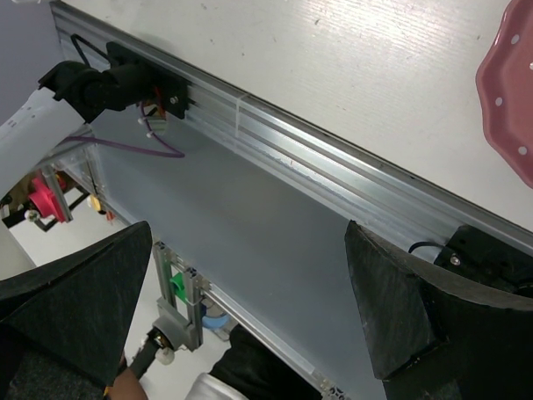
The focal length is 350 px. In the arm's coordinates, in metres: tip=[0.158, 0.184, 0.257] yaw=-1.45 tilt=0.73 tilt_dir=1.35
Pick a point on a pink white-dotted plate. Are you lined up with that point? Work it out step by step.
Pink white-dotted plate: pixel (504, 76)
Where the gripper would land if it went straight down: (437, 76)
Gap right in the image ≈ 0.048 m
Gap up in the image ≈ 0.013 m
Image right, in the arm's axes = (cos(yaw), sin(yaw)) = (cos(-1.45), sin(-1.45)) = (0.121, -0.993)
Image up, in the arm's axes = (-sin(yaw), cos(yaw)) = (0.993, 0.121)
Move = gap right × image right + gap up × image up = 0.048 × (0.121, -0.993) + 0.013 × (0.993, 0.121) = (0.019, -0.046) m
Goal = tip + move = (0.158, 0.184) + (0.019, -0.046) = (0.177, 0.138) m
Length of the move = √(0.019² + (-0.046)²) = 0.050 m
Lined up (within 0.02 m)? 0.050 ≥ 0.02, so no
